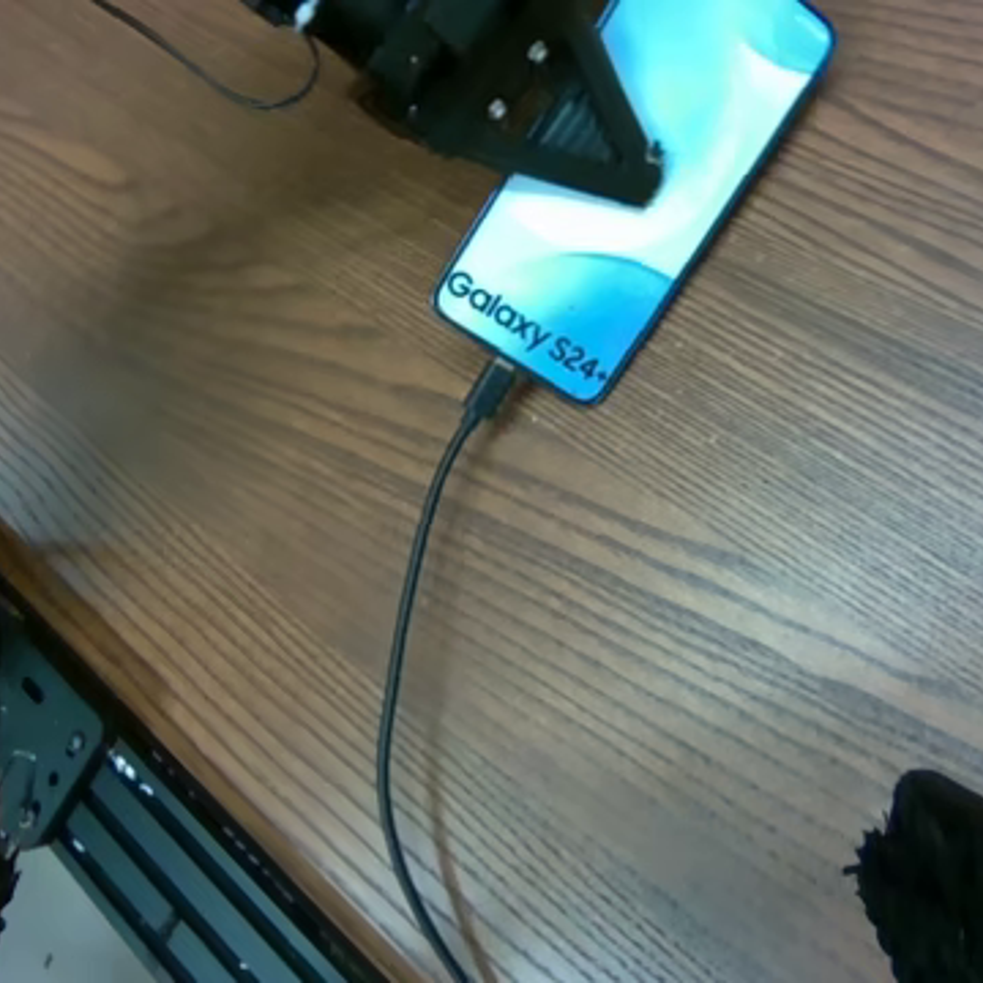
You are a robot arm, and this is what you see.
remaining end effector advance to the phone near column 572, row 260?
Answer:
The phone near column 572, row 260: 25.9 centimetres.
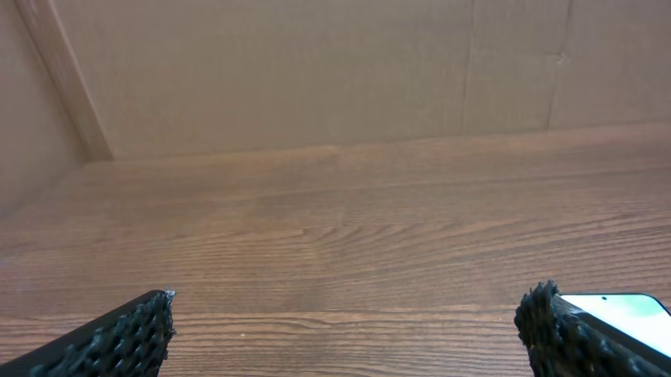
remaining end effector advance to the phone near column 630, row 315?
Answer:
The phone near column 630, row 315: 11.9 centimetres.
